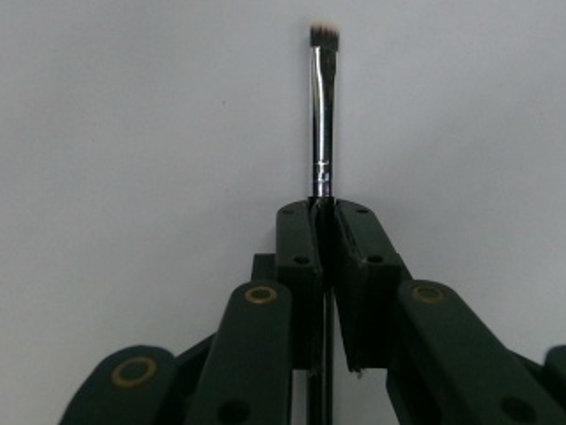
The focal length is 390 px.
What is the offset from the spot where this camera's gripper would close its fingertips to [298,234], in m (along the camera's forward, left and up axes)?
(-0.031, 0.007, 0.003)

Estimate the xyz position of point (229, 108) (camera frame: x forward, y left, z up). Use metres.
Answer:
(0.109, 0.015, 0.029)

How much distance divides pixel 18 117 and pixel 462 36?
12.9 cm

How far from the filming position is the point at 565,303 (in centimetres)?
10.8

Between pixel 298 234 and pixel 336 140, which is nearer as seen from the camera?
pixel 298 234

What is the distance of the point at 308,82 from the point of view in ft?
0.356

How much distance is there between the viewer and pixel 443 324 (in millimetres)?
64

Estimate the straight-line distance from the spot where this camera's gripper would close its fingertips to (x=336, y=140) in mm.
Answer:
29

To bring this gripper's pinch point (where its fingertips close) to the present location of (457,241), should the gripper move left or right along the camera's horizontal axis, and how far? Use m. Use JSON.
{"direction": "right", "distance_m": 0.039}

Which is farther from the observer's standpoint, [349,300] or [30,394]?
[30,394]

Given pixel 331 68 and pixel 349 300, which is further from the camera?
pixel 331 68

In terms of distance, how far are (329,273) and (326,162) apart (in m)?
0.032

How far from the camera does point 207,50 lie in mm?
109

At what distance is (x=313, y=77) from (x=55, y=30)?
0.247 feet

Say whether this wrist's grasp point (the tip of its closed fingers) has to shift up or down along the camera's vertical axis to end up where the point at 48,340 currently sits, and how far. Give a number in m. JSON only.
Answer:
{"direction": "down", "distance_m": 0.030}

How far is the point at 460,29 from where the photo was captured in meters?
0.107

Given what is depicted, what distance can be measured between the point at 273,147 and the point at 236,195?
1.7cm

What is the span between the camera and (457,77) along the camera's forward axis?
10.8cm

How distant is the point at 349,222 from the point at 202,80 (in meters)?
0.060

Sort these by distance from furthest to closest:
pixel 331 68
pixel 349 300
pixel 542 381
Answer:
1. pixel 331 68
2. pixel 349 300
3. pixel 542 381

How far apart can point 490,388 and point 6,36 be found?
0.144 meters

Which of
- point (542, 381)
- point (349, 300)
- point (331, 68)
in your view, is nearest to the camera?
point (542, 381)

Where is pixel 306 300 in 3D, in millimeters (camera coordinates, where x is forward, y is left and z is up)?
(77, -5, -18)

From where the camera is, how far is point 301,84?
0.356ft

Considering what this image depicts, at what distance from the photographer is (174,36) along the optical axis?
10.9cm

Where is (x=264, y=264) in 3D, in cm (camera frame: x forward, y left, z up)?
(8.7, 0.4, -1.2)

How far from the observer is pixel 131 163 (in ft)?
0.360
